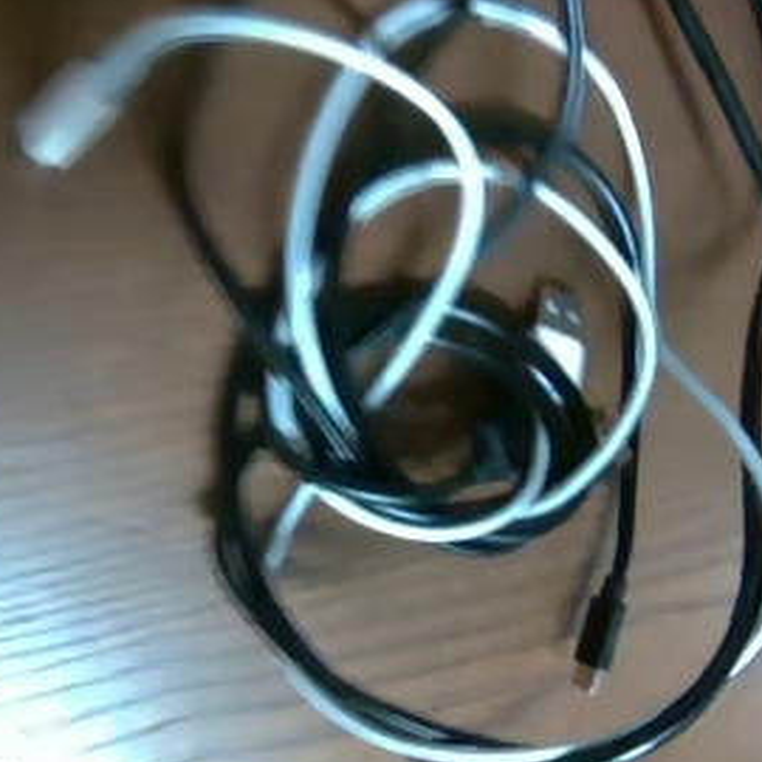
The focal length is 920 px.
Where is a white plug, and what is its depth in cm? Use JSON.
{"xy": [71, 114], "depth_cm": 17.2}
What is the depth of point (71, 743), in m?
0.208
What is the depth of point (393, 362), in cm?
20.2
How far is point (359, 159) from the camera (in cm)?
19.9
